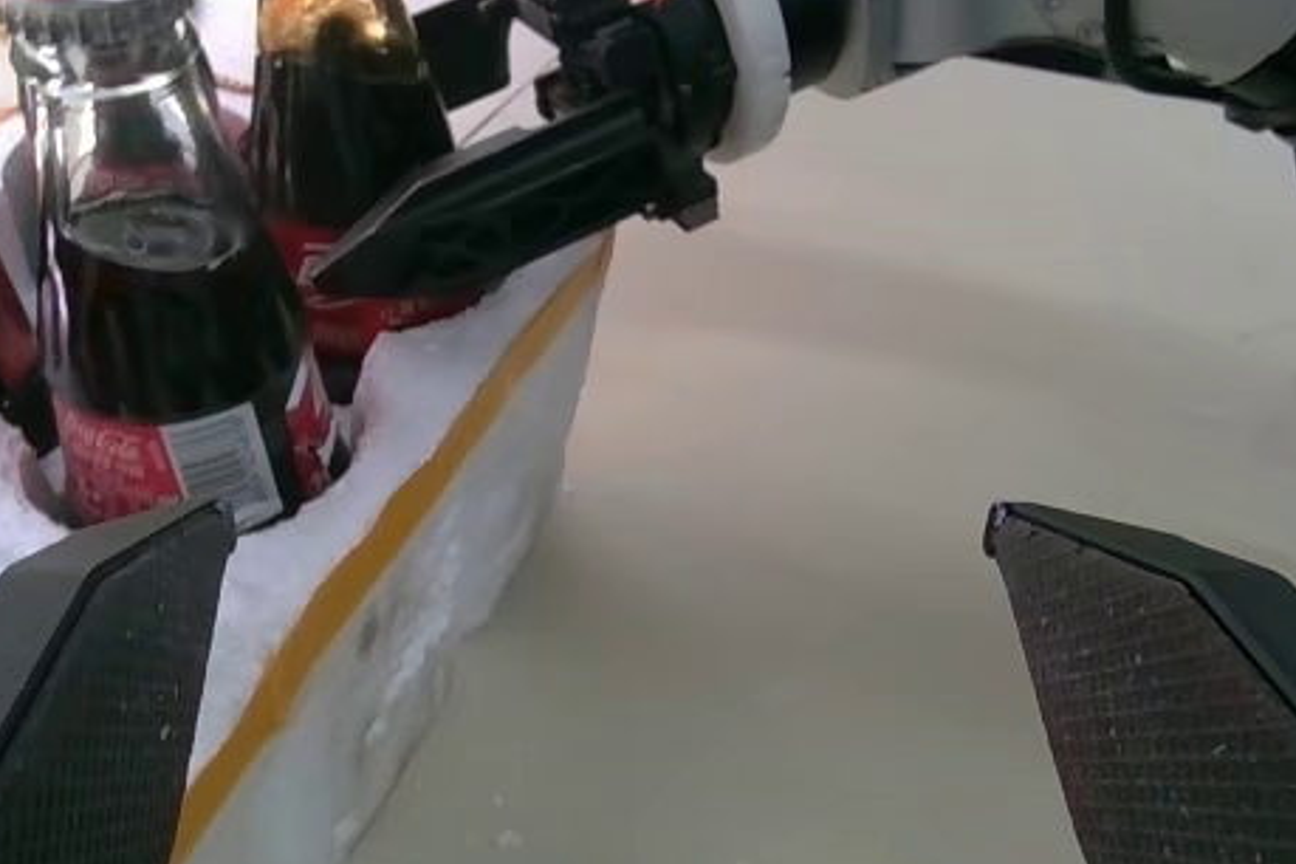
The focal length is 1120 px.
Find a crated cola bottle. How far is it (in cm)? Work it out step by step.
Position in the image: (351, 114)
Opposite edges: (253, 128), (434, 84)
Size in the image = √((434 − 253)² + (128 − 84)²) = 186 px
True size ≈ 4.2 cm
Distance = focal length × true size ÷ size in the image = 1120 × 4.2 ÷ 186 = 25.3 cm
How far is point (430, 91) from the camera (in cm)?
24.5
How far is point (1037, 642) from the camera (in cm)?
9.6
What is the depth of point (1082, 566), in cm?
8.8
